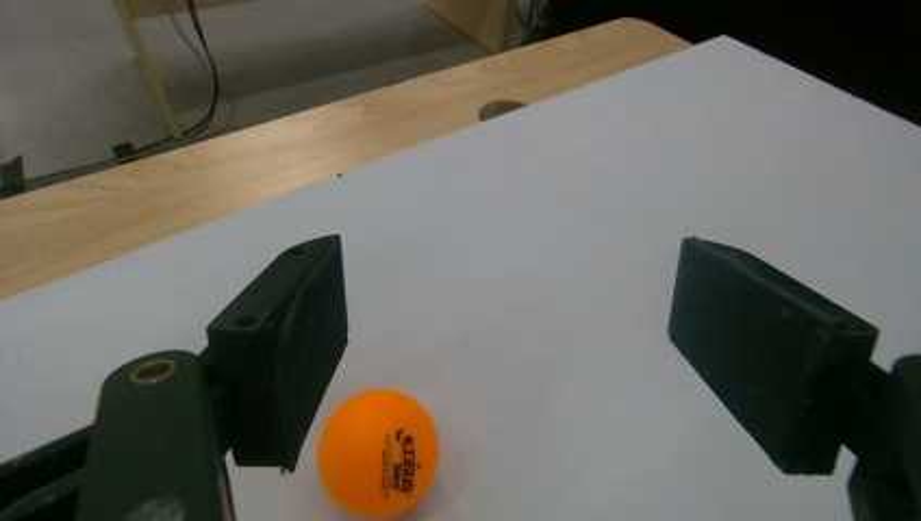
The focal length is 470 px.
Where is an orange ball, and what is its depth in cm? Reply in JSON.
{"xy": [379, 437], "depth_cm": 14.1}
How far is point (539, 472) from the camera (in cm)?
17.5
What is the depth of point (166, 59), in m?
1.545
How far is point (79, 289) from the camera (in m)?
0.214
